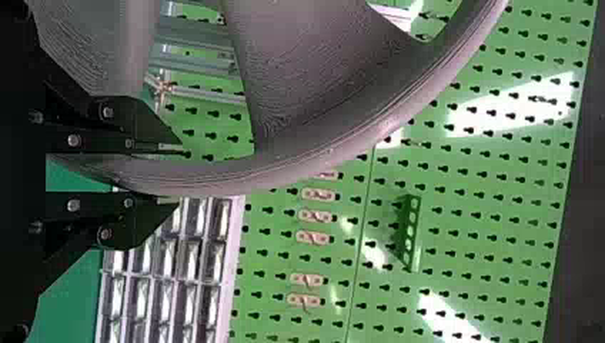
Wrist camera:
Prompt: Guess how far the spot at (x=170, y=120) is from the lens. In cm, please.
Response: 68.8 cm

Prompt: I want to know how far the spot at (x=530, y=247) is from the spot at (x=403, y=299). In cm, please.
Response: 34.2 cm

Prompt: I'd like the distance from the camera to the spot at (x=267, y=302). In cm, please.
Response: 71.3 cm

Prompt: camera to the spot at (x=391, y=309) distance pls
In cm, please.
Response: 73.6 cm

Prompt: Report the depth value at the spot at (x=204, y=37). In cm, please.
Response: 29.6 cm

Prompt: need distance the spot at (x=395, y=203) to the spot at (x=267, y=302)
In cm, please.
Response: 37.8 cm

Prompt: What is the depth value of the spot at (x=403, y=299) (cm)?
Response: 73.6 cm

